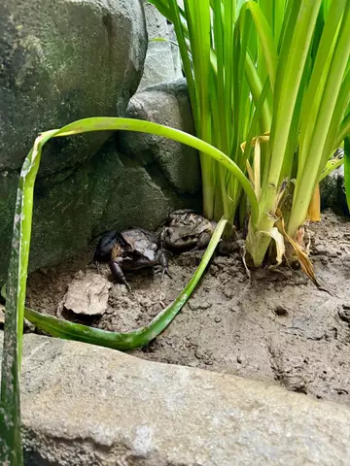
[request] What would you say the width of the small stone seen at <87, 294> is in cm? Roughly is fine.
[reply] 7
[request] Estimate the camera's range to the small stone seen at <87, 294>. (Unit: cm) Roughly is fine.
[reply] 79
[request] Tell me how wide the frog seen at <130, 252> is. (Unit: cm) Roughly is fine.
[reply] 9
[request] What's the depth of the gray rock seen at <161, 148> in this frame in cm? Roughly is fine.
[reply] 89
[request] Tell me the distance from the viewpoint to the frog seen at <130, 252>. (Unit: cm) Roughly is fine.
[reply] 83
